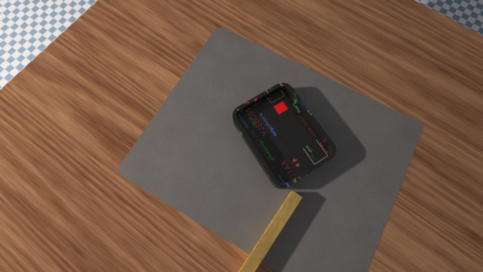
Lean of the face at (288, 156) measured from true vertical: 90 deg
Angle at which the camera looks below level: 73 deg
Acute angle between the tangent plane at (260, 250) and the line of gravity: 89 deg
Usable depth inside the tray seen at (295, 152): 0.02 metres
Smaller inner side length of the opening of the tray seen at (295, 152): 0.12 metres
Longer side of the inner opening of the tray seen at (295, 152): 0.16 metres
